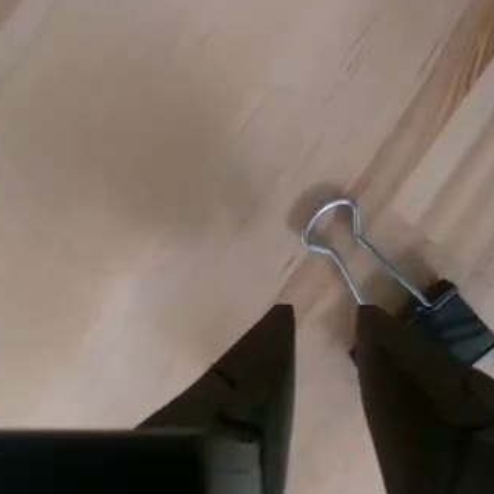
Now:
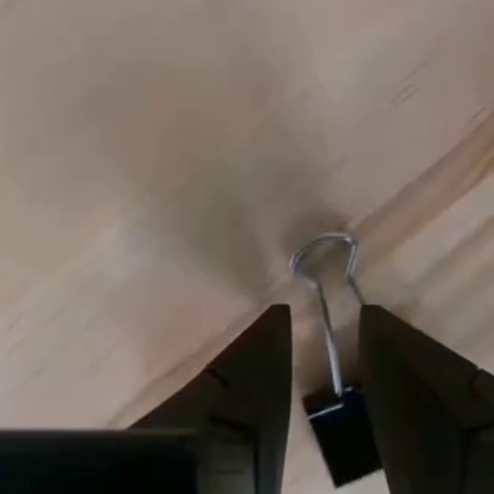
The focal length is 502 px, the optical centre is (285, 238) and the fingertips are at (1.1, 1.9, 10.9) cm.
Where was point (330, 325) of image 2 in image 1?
[354, 280]
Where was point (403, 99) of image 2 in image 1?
[356, 67]
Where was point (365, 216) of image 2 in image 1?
[357, 177]
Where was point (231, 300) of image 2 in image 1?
[260, 286]
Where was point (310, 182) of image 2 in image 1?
[298, 164]
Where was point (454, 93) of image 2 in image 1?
[403, 43]
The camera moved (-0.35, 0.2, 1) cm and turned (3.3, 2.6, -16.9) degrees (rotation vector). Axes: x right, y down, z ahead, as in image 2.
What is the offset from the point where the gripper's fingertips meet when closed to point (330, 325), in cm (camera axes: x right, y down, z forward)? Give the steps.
In image 1: (354, 280)
Lens distortion: small
Corrected for the turn = (354, 280) rotated by (-3.3, -2.6, 16.9) degrees = (312, 324)
Parallax in x = 312 - 330 = -18 px
Pixels from centre = 312 - 285 = 27 px
Depth = (focal length · move right - pixels from centre · move ahead) / parallax = (502 · (-0.35) - 27 · 1) / (-18) = (-175.7 - 27) / (-18) = -202.7 / (-18) = 11.3 cm
Right of the camera = (x - centre x) · depth / focal length = (330 - 285) · 11.3 / 502 = 1.0 cm
Down from the camera = (y - centre y) · depth / focal length = (325 - 238) · 11.3 / 502 = 2.0 cm
Offset = (right, down, depth) - fingertips = (1.0, 2.0, 11.3) - (1.1, 1.9, 10.9) = (-0.1, 0.1, 0.4) cm
Would closing now pinch that exact spot? yes
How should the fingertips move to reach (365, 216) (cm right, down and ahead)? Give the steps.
In image 1: (357, 177)
Lens distortion: small
Corrected for the turn = (357, 177) rotated by (-3.3, -2.6, 16.9) degrees = (344, 226)
Parallax in x = 344 - 365 = -21 px
Pixels from centre = 344 - 285 = 59 px
Depth = (focal length · move right - pixels from centre · move ahead) / parallax = (502 · (-0.35) - 59 · 1) / (-21) = (-175.7 - 59) / (-21) = -234.7 / (-21) = 11.2 cm
Right of the camera = (x - centre x) · depth / focal length = (365 - 285) · 11.2 / 502 = 1.8 cm
Down from the camera = (y - centre y) · depth / focal length = (216 - 238) · 11.2 / 502 = -0.5 cm
Offset = (right, down, depth) - fingertips = (1.8, -0.5, 11.2) - (1.1, 1.9, 10.9) = (0.7, -2.4, 0.3) cm
Would closing now pinch that exact spot? no
